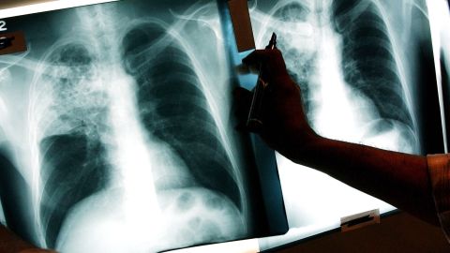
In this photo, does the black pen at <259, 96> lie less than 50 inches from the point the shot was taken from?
yes
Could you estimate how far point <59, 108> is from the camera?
36.5 inches
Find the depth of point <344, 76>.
41.5 inches
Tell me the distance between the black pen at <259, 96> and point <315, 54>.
7.8 inches
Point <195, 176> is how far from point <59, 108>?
8.7 inches
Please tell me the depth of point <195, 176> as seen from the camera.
38.2 inches
